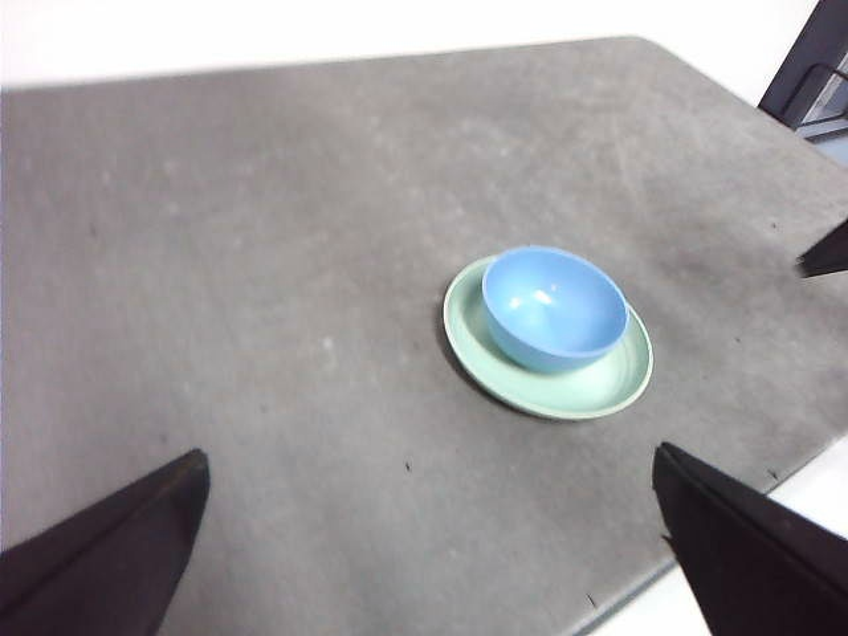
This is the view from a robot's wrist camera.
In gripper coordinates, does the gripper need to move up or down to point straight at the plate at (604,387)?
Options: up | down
down
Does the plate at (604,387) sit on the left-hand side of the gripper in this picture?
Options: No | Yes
No
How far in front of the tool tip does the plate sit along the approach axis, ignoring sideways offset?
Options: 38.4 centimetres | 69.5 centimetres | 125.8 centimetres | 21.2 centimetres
38.4 centimetres
